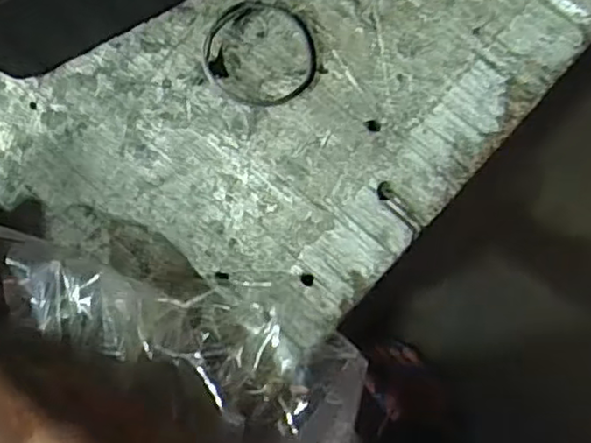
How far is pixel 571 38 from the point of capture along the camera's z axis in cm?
28.3

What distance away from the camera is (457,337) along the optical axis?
3.801ft

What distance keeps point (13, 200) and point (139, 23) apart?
0.098 meters

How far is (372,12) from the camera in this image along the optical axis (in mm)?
290

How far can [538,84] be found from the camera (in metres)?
0.283

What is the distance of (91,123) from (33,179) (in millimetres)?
37

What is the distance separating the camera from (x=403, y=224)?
0.284m

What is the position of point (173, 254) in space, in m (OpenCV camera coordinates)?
(-0.053, 0.014, 0.292)

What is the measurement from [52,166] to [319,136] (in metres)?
0.120

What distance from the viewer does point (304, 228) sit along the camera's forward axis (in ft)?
0.941

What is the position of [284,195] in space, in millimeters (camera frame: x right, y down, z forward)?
(-5, -11, 289)

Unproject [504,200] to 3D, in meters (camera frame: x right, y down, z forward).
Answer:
(0.351, -0.036, 1.148)

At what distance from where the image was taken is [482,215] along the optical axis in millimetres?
1156

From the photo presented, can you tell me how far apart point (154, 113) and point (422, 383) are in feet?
2.814

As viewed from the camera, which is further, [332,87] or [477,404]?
[477,404]

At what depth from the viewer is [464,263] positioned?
1161 mm

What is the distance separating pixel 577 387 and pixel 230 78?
136.4 cm

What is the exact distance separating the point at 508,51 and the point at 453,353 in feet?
3.078

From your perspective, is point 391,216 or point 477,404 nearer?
point 391,216

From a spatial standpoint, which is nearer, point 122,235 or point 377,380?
point 122,235

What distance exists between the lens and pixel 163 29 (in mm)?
299
